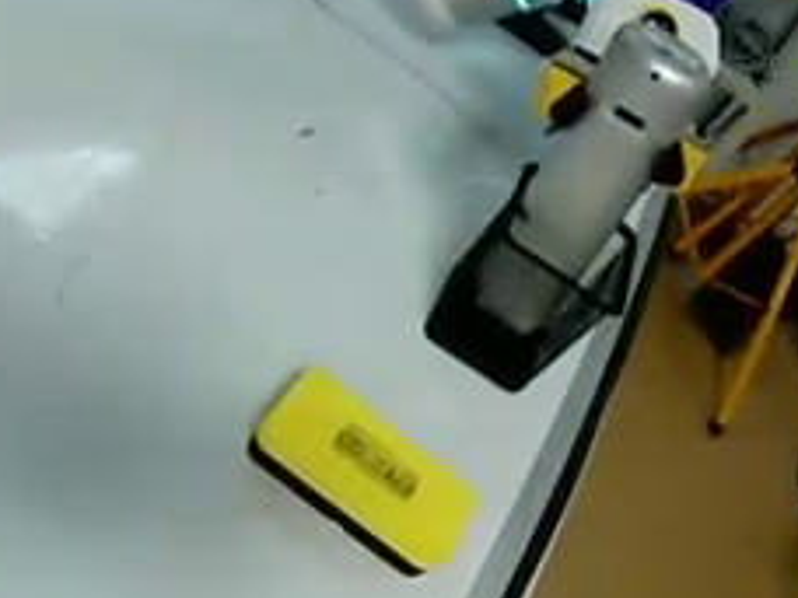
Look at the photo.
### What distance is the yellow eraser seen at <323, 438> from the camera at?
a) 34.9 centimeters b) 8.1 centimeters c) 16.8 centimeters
a) 34.9 centimeters

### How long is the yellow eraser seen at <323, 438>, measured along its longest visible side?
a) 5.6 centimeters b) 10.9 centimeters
b) 10.9 centimeters

